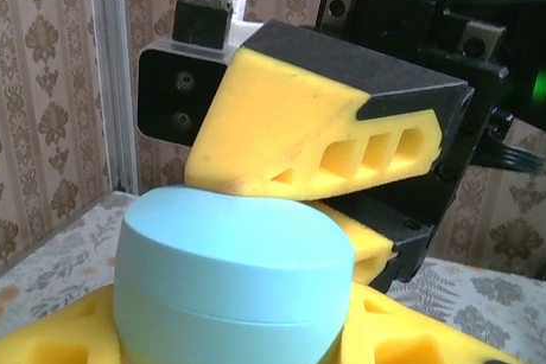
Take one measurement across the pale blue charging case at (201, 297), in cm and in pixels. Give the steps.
Real size ≈ 3.5 cm
Opposite edges: (114, 286), (344, 317)
Apparent size = √((344 − 114)² + (317 − 286)²) = 232 px
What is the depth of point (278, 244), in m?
0.07
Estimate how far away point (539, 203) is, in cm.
64.4
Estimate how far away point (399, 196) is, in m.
0.15
